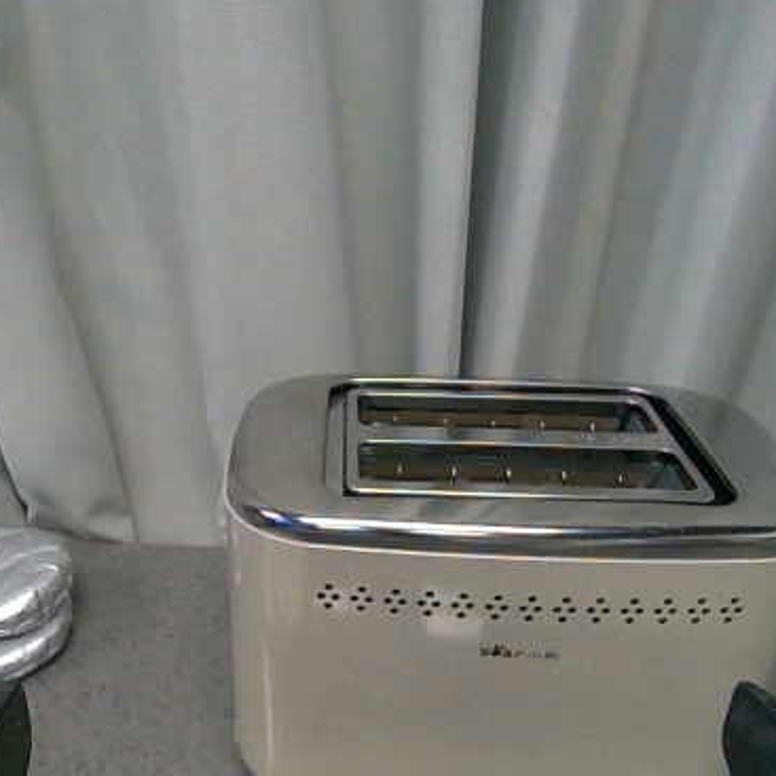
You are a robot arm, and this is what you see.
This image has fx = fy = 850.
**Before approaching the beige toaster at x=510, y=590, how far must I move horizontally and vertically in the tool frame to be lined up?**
7.7 centimetres right, 12.1 centimetres down

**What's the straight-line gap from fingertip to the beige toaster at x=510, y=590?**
About 24.3 centimetres

